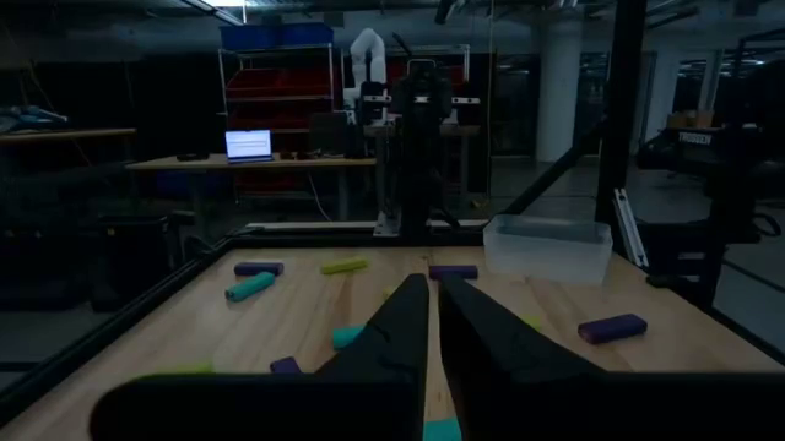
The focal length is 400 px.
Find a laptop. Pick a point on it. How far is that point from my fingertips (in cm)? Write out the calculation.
Where the fingertips would meet: at (431, 293), depth ≈ 11.0 cm
Laptop: at (249, 145), depth ≈ 283.2 cm
Forward = object depth - fingertip depth = 283.2 - 11.0 = 272.2 cm
Right of the fingertips ≈ -105.0 cm
Down from the fingertips ≈ -58.4 cm
Straight-line distance = sqrt(forward^2 + right^2 + down^2) = sqrt(272.2^2 + (-105.0)^2 + (-58.4)^2) = 297.5 cm
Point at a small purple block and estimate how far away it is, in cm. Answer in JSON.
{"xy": [287, 361], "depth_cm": 39.6}
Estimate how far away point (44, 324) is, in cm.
218.0
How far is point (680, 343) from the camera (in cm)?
43.6
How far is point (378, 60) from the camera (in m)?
2.50
